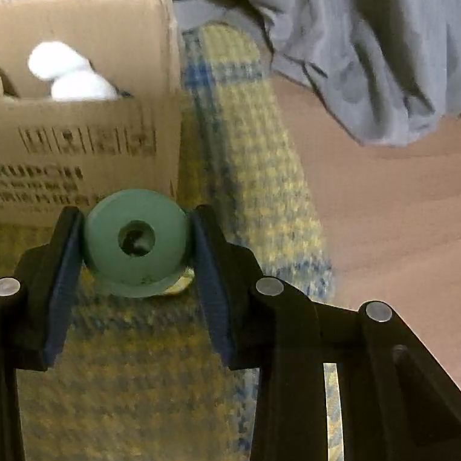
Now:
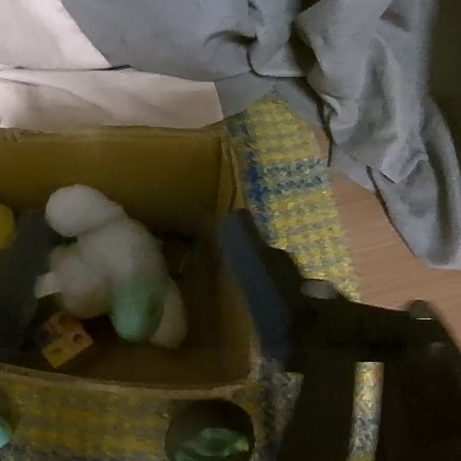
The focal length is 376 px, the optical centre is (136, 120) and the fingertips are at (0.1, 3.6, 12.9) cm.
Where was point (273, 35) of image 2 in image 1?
out of view
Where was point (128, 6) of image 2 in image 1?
out of view
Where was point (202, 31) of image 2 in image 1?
out of view
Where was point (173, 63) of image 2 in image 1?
out of view
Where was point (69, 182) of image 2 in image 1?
[47, 39]
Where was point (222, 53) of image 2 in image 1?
out of view
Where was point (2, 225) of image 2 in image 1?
out of view
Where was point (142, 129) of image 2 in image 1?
out of view
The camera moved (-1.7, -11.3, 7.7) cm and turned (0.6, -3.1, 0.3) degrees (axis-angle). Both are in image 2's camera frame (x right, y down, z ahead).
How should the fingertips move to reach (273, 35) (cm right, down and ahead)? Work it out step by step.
Match in image 1: out of view, so can't triangulate
Estimated depth ≈ 32.8 cm
Right of the camera ≈ 12.8 cm
Down from the camera ≈ -7.9 cm
From the fingertips = (right, down, depth) - fingertips = (12.8, -7.9, 32.8) - (0.1, 3.6, 12.9) = (12.7, -11.5, 19.9) cm
Would closing now pinch that exact spot? no
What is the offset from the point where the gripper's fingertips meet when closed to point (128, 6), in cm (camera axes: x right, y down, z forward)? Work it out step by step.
Match in image 1: out of view, so can't triangulate
Estimated depth ≈ 32.0 cm
Right of the camera ≈ -0.7 cm
Down from the camera ≈ -10.0 cm
From the fingertips = (right, down, depth) - fingertips = (-0.7, -10.0, 32.0) - (0.1, 3.6, 12.9) = (-0.8, -13.6, 19.1) cm
Would closing now pinch that exact spot? no
